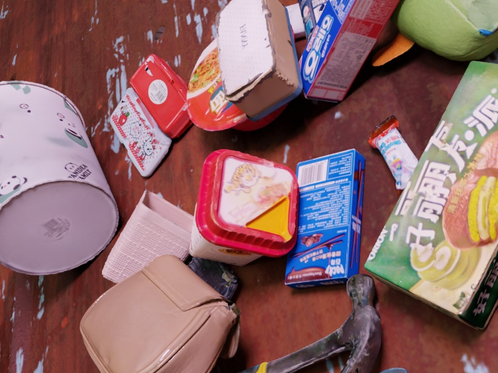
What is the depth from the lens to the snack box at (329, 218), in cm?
63.6
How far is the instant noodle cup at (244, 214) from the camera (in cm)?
64.8
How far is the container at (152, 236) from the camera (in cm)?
73.4
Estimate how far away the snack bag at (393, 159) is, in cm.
61.1
